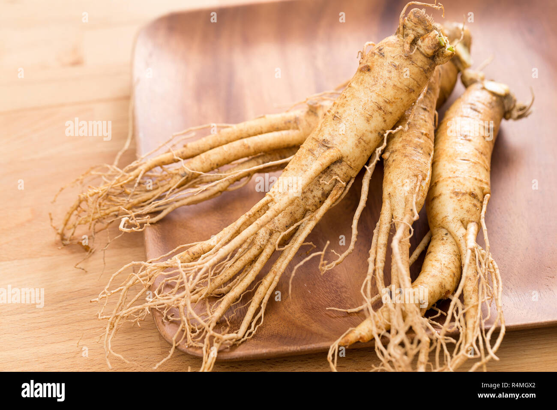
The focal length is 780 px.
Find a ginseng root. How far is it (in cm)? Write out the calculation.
Position in the image: (285, 206)
Opposite edges: (107, 359), (439, 7)
Size in pixels = √((439 − 107)² + (359 − 7)²) = 484 px
Actual size ≈ 25.0 cm
Depth = focal length × actual size / size in pixels = 780 × 25.0 / 484 = 40.3 cm
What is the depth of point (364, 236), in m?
0.432
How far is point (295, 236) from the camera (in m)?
0.403
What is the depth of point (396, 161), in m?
0.414
